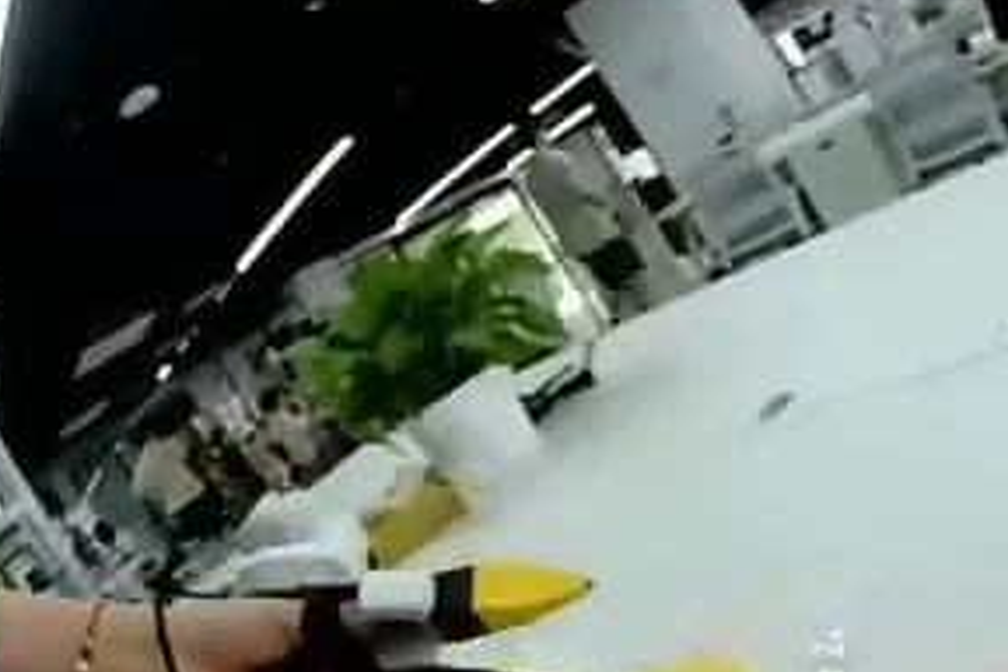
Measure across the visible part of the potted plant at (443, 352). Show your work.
Actual size ≈ 25.5 cm
Endpoints: (407, 425), (497, 246)
Size in pixels = √((497 − 407)² + (425 − 246)²) = 200 px
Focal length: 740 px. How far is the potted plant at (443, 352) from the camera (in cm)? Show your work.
Distance from the camera = focal length × actual size ÷ size in pixels = 740 × 25.5 ÷ 200 = 94.3 cm
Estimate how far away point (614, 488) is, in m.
0.686
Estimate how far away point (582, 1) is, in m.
5.302
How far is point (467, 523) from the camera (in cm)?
86.5
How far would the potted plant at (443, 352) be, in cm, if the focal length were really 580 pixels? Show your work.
Distance from the camera = focal length × actual size ÷ size in pixels = 580 × 25.5 ÷ 200 = 74.0 cm
